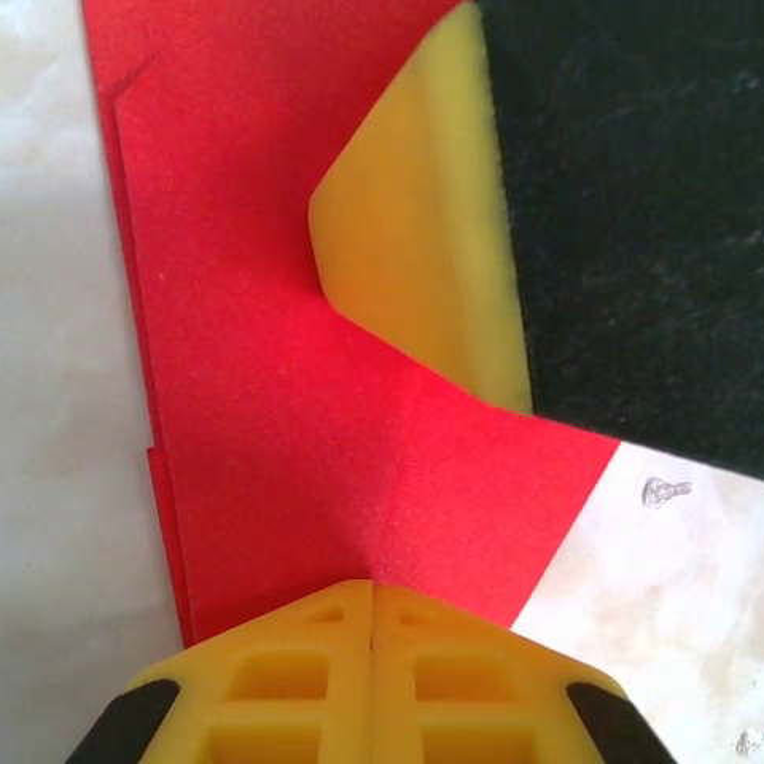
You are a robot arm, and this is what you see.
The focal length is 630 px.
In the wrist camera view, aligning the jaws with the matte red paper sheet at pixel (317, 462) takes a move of 0.8 centimeters to the left and 2.3 centimeters up.
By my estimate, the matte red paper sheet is 9.0 centimeters from the camera.
